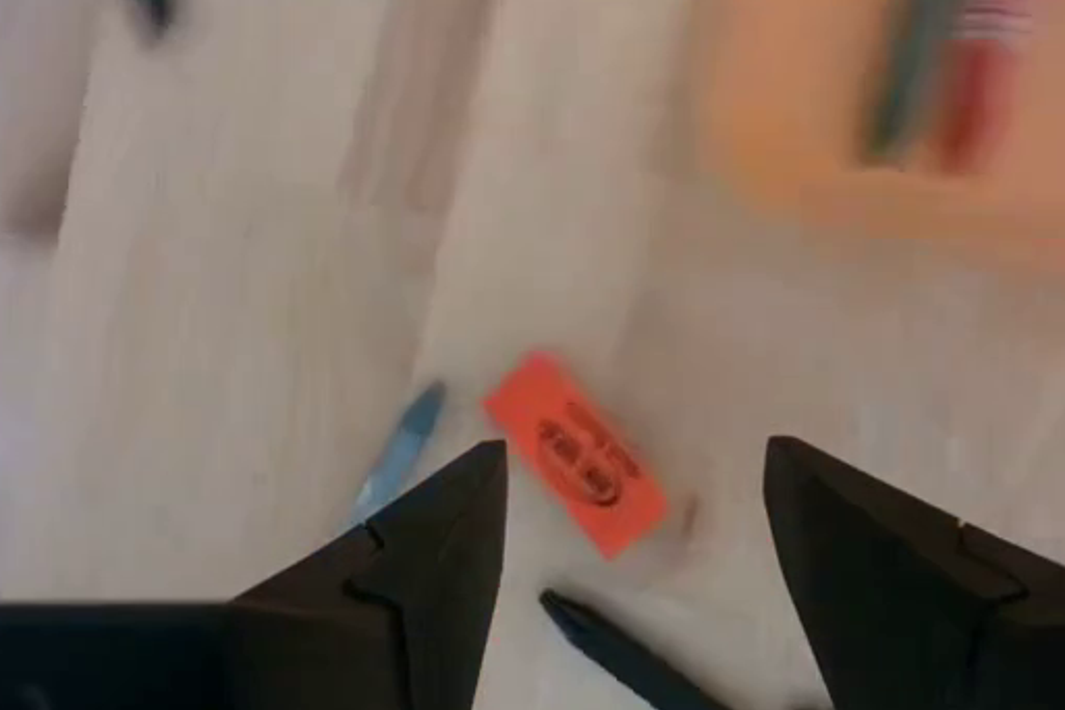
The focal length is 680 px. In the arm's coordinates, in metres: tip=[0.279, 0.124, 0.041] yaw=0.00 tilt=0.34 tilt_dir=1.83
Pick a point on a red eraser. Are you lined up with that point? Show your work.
Red eraser: at (571, 451)
Where the gripper would land: (634, 422)
Gap right in the image ≈ -0.015 m
Gap up in the image ≈ -0.007 m
Image right, in the arm's axes = (cos(yaw), sin(yaw)) = (cos(0.00), sin(0.00)) = (1.000, 0.000)
Image up, in the arm's axes = (-sin(yaw), cos(yaw)) = (0.000, 1.000)
Move = gap right * image right + gap up * image up = -0.015 * (1.000, 0.000) + (-0.007) * (0.000, 1.000) = (-0.015, -0.007) m
Target = tip + move = (0.279, 0.124) + (-0.015, -0.007) = (0.264, 0.117) m
Length of the move = sqrt((-0.015)^2 + (-0.007)^2) = 0.017 m
Lined up (within 0.02 m)? 0.017 < 0.02, so yes
